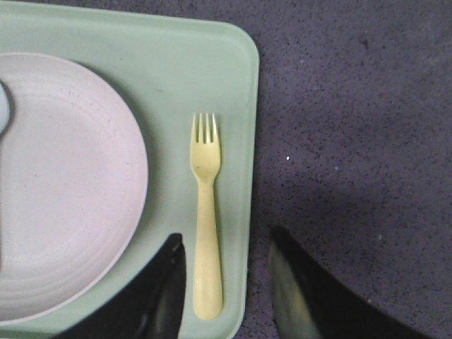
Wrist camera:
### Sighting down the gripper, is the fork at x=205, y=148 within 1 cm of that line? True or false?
False.

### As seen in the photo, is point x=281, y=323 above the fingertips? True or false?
False.

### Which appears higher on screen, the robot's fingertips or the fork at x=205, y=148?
The fork at x=205, y=148.

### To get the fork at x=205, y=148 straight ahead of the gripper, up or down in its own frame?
Down.

